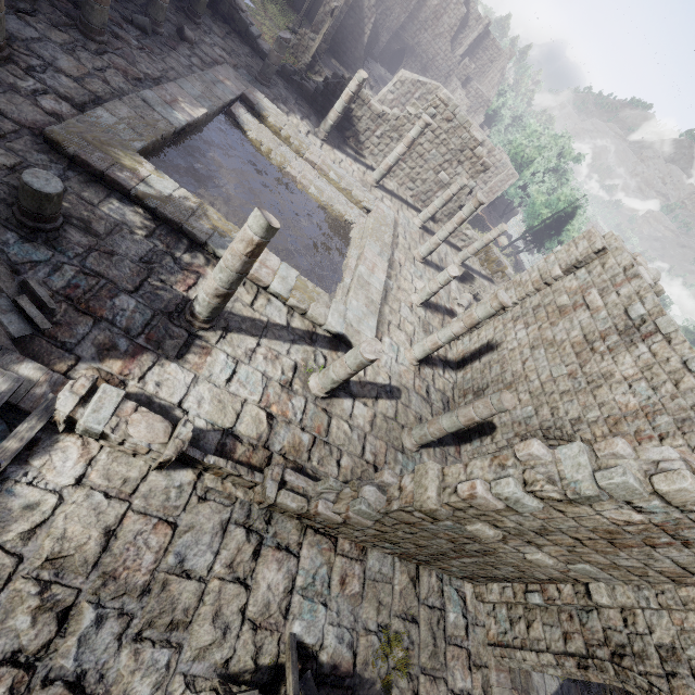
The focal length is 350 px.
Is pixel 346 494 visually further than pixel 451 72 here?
No

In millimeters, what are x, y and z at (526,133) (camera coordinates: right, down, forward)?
(23808, -28583, 46312)

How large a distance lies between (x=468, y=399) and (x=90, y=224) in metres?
12.8

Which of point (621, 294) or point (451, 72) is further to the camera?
point (451, 72)

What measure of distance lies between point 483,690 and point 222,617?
6.63 m

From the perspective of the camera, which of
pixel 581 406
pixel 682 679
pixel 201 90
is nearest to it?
pixel 682 679

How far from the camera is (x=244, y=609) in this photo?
19.5ft

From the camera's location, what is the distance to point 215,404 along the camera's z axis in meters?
7.30

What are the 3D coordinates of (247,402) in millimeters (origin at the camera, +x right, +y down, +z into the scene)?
(-2255, 1231, 7801)

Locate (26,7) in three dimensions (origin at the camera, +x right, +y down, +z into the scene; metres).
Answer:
(-8.56, -9.09, 9.27)

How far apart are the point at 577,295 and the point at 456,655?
11141 millimetres

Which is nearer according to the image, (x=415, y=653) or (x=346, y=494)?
(x=346, y=494)

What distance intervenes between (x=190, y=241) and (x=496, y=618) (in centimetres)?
1234

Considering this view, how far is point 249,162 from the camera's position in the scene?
12.9 metres

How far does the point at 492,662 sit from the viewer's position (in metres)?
8.32

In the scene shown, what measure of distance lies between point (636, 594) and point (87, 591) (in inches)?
377

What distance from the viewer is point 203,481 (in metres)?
6.46

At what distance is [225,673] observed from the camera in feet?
17.6

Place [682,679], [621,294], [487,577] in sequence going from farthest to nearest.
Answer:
[621,294] > [487,577] > [682,679]

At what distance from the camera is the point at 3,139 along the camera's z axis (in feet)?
23.7

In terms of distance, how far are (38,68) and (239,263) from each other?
802cm

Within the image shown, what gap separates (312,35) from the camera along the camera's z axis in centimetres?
2548

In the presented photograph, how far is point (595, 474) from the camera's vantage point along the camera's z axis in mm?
4492
